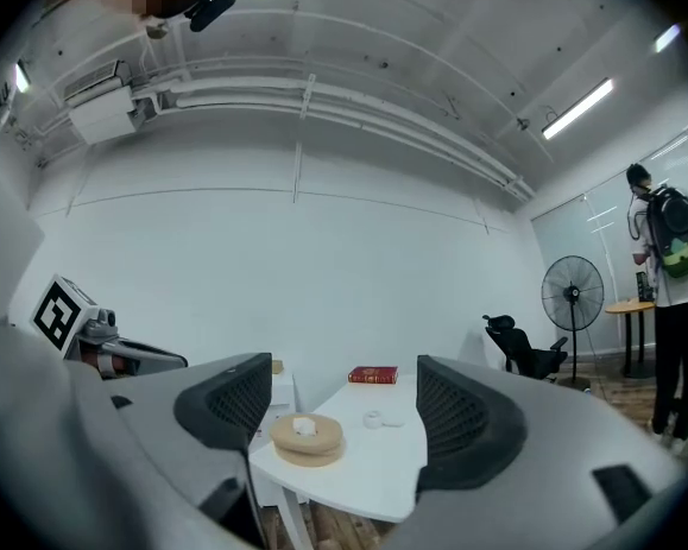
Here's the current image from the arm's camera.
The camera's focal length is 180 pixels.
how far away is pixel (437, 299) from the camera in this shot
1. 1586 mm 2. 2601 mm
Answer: 1
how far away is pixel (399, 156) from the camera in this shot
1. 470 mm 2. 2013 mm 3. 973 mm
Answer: 2
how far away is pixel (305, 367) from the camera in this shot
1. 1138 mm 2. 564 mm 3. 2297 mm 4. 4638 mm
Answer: 1
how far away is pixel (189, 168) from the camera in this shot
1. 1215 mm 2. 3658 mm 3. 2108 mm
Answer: 1
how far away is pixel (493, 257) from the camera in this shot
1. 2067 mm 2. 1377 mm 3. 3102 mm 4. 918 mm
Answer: 1
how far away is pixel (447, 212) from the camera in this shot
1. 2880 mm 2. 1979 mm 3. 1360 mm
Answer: 2
